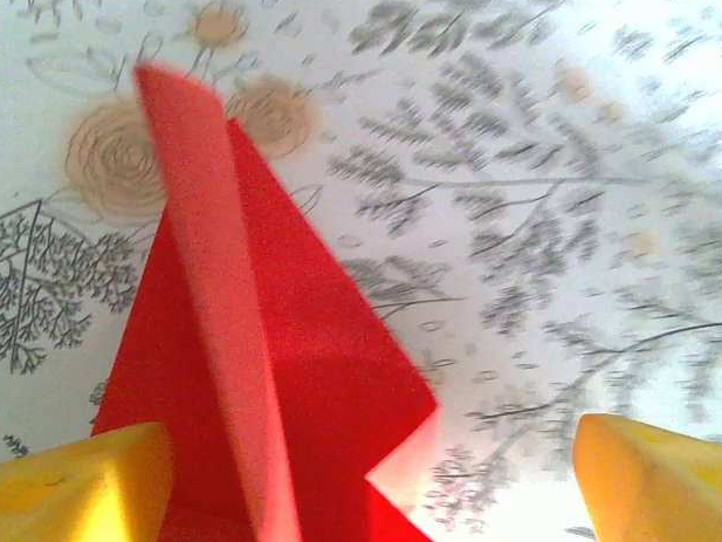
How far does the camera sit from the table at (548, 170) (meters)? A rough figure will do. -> 0.17 meters
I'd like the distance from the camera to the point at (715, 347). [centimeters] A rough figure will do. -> 16 centimeters
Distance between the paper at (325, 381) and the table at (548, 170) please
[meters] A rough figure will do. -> 0.11 meters
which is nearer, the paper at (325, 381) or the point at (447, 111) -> the paper at (325, 381)
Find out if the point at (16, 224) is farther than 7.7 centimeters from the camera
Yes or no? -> yes
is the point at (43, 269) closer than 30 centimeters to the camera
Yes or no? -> yes
